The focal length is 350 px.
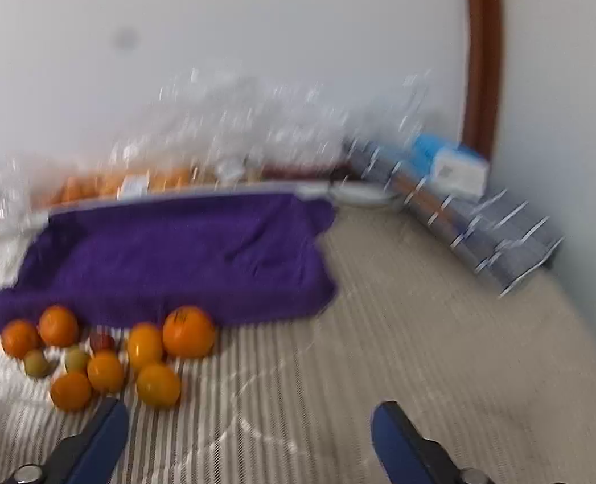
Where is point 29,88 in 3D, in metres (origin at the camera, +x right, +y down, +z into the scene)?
(-0.476, -0.323, 0.472)

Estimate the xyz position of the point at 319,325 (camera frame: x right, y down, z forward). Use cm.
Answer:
(2.0, 7.5, 31.3)

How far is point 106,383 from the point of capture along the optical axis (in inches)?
8.95

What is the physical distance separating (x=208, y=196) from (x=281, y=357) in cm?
26.4

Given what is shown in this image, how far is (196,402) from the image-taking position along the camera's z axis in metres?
0.236

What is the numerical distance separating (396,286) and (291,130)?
32.8cm

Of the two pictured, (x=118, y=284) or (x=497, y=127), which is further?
(x=497, y=127)

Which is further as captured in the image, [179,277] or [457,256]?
[457,256]

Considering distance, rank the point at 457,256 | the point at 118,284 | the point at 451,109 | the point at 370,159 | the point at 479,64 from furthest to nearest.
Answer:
the point at 451,109 > the point at 479,64 > the point at 370,159 > the point at 457,256 > the point at 118,284

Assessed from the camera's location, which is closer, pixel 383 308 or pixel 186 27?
pixel 383 308

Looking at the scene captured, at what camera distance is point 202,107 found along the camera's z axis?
0.566 metres

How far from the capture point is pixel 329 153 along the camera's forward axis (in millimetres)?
511

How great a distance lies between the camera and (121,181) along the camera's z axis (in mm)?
536

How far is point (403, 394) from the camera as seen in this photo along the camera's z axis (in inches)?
9.84

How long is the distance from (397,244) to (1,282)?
541 millimetres

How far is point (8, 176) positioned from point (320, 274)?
454mm

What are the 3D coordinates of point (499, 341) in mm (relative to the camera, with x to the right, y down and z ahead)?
(205, 87, 301)

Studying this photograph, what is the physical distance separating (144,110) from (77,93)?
136mm

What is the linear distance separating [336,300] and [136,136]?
471mm

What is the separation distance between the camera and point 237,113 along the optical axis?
56.6 cm

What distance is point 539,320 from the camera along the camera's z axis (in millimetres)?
328

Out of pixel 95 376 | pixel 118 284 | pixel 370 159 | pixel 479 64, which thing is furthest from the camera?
pixel 479 64

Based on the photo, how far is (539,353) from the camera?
288mm
